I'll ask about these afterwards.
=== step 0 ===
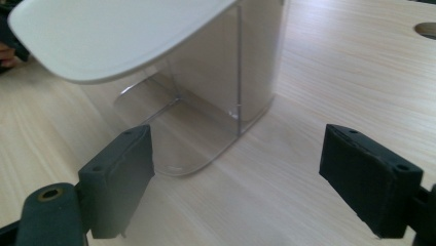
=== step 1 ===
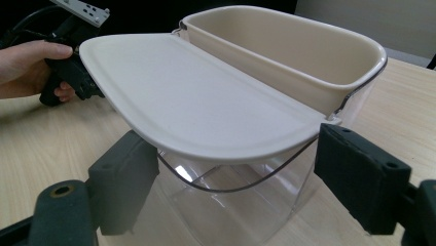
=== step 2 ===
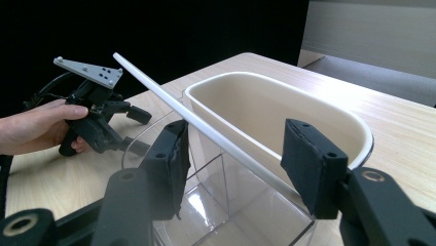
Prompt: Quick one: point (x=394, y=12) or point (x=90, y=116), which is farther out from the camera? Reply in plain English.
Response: Depth comparison of point (x=90, y=116) and point (x=394, y=12): the farther is point (x=394, y=12).

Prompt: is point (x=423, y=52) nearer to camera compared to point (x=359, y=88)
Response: no

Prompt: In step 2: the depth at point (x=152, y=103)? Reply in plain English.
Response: The camera is separated from point (x=152, y=103) by 19.6 in.

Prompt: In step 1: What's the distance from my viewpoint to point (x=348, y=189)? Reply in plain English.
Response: From where the picture was taken, point (x=348, y=189) is about 3.2 in away.

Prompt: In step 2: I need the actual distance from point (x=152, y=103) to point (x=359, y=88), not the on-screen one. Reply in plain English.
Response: The segment joining point (x=152, y=103) and point (x=359, y=88) has a length of 17.1 in.

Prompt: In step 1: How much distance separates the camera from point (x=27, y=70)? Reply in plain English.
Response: The estimated depth of point (x=27, y=70) from the camera is 11.3 in.

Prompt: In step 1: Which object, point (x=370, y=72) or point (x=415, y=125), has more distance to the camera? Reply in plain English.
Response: For point (x=370, y=72) versus point (x=415, y=125), the deeper object is point (x=415, y=125).

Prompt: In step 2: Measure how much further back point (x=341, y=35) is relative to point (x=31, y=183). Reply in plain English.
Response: Taking point (x=31, y=183) as the reference, point (x=341, y=35) is farther away by 49.0 in.

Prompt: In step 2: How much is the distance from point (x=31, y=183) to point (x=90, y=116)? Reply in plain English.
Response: Point (x=31, y=183) and point (x=90, y=116) sit about 5.8 in from each other.

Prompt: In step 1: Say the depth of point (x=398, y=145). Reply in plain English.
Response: Looking through the camera, point (x=398, y=145) is about 10.1 in away.

